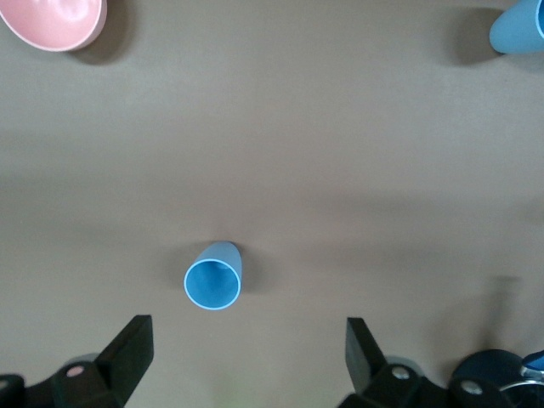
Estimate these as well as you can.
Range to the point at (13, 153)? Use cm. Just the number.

51.1

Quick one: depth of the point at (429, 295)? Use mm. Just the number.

574

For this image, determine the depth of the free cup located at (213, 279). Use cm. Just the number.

52.9

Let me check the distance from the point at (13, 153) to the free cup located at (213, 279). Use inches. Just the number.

14.6

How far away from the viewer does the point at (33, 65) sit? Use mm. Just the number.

479

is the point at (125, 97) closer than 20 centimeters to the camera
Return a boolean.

False

